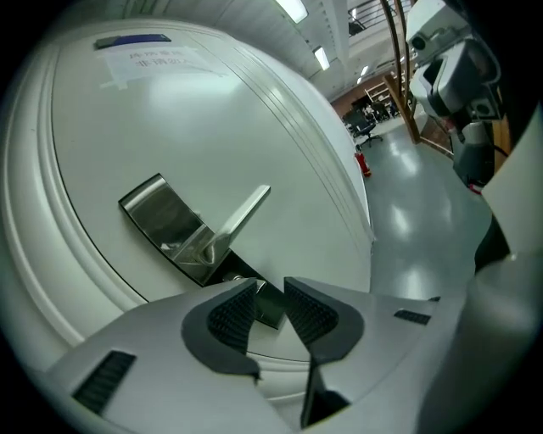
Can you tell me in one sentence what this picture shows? A fisheye view from a gripper with two black-padded fingers shows a white door with a metal lever handle, with an indoor space with a shiny grey floor, an office chair and robotic equipment off to the right.
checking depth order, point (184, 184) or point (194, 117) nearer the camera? point (184, 184)
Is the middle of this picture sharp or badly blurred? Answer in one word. Sharp
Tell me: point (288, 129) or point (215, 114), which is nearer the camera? point (215, 114)
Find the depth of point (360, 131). 297.3cm
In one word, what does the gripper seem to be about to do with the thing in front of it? Open
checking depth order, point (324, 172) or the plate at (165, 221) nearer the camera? the plate at (165, 221)
